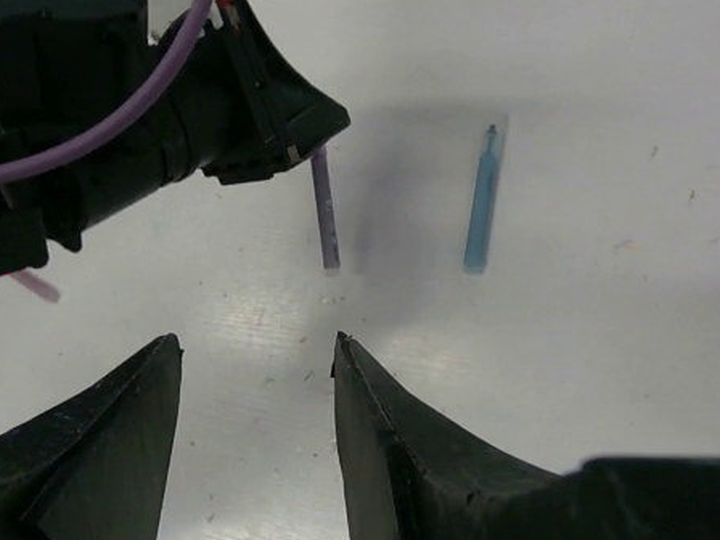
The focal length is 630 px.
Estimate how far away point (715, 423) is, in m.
0.345
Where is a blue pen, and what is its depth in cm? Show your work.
Position in the image: (476, 257)
Opposite edges: (474, 272), (493, 125)
Apparent span = sqrt((493 - 474)^2 + (272 - 125)^2) = 148 px
Physical span: about 10.6 cm
Distance = focal length * physical span / apparent span = 630 * 10.6 / 148 = 45.1 cm
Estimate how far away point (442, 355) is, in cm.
41.9
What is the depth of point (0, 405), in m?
0.581
